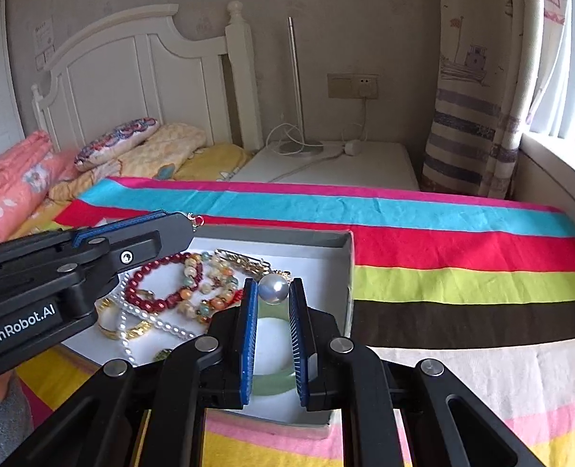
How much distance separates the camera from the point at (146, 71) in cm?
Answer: 97.3 cm from the camera.
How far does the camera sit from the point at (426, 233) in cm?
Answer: It's about 28.6 cm away.
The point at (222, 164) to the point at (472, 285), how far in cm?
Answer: Straight line: 83.5 cm.
